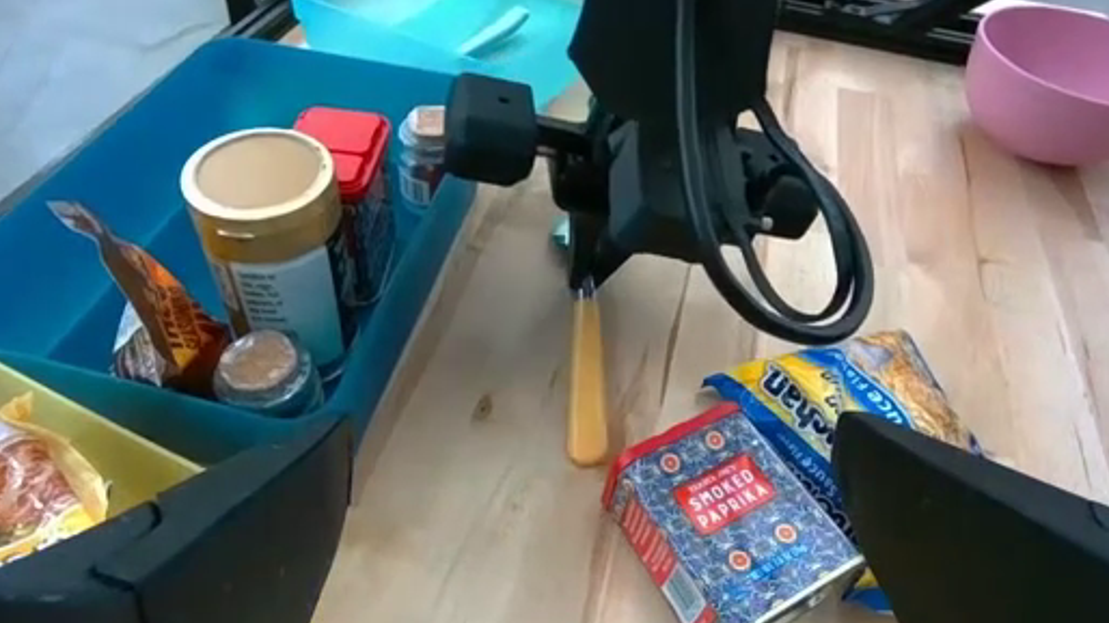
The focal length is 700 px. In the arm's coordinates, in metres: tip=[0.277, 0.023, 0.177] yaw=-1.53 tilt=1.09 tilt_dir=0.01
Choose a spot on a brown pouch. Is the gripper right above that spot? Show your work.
Brown pouch: pixel (156, 311)
Spot straight below the gripper: below the picture
Gap right in the picture: about -0.145 m
Gap up in the picture: about 0.115 m
Picture right, in the arm's axes = (cos(yaw), sin(yaw)) = (cos(-1.53), sin(-1.53)) = (0.041, -0.999)
Picture up, in the arm's axes = (-sin(yaw), cos(yaw)) = (0.999, 0.041)
Move = gap right * picture right + gap up * picture up = -0.145 * (0.041, -0.999) + 0.115 * (0.999, 0.041) = (0.109, 0.150) m
New position = tip + move = (0.277, 0.023) + (0.109, 0.150) = (0.386, 0.173) m
Distance to move = sqrt(0.109^2 + 0.150^2) = 0.185 m
Lined up (within 0.02 m)? 0.185 >= 0.02, so no
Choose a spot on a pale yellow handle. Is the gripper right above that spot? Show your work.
Pale yellow handle: pixel (587, 380)
Spot straight below the gripper: below the picture
Gap right in the picture: about 0.026 m
Gap up in the picture: about 0.156 m
Picture right, in the arm's axes = (cos(yaw), sin(yaw)) = (cos(-1.53), sin(-1.53)) = (0.041, -0.999)
Picture up, in the arm's axes = (-sin(yaw), cos(yaw)) = (0.999, 0.041)
Move = gap right * picture right + gap up * picture up = 0.026 * (0.041, -0.999) + 0.156 * (0.999, 0.041) = (0.157, -0.020) m
New position = tip + move = (0.277, 0.023) + (0.157, -0.020) = (0.434, 0.003) m
Distance to move = sqrt(0.157^2 + (-0.020)^2) = 0.158 m
Lined up (within 0.02 m)? 0.158 >= 0.02, so no
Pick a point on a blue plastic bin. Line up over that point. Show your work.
Blue plastic bin: pixel (22, 277)
Spot straight below the gripper: below the picture
Gap right in the picture: about -0.246 m
Gap up in the picture: about 0.174 m
Picture right, in the arm's axes = (cos(yaw), sin(yaw)) = (cos(-1.53), sin(-1.53)) = (0.041, -0.999)
Picture up, in the arm's axes = (-sin(yaw), cos(yaw)) = (0.999, 0.041)
Move = gap right * picture right + gap up * picture up = -0.246 * (0.041, -0.999) + 0.174 * (0.999, 0.041) = (0.164, 0.253) m
New position = tip + move = (0.277, 0.023) + (0.164, 0.253) = (0.441, 0.276) m
Distance to move = sqrt(0.164^2 + 0.253^2) = 0.302 m
Lined up before the move (within 0.02 m)? 0.302 >= 0.02, so no
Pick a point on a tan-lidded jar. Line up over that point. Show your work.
Tan-lidded jar: pixel (259, 214)
Spot straight below the gripper: below the picture
Gap right in the picture: about -0.110 m
Gap up in the picture: about 0.145 m
Picture right, in the arm's axes = (cos(yaw), sin(yaw)) = (cos(-1.53), sin(-1.53)) = (0.041, -0.999)
Picture up, in the arm's axes = (-sin(yaw), cos(yaw)) = (0.999, 0.041)
Move = gap right * picture right + gap up * picture up = -0.110 * (0.041, -0.999) + 0.145 * (0.999, 0.041) = (0.140, 0.116) m
New position = tip + move = (0.277, 0.023) + (0.140, 0.116) = (0.417, 0.139) m
Distance to move = sqrt(0.140^2 + 0.116^2) = 0.182 m
Lined up before the move (within 0.02 m)? 0.182 >= 0.02, so no
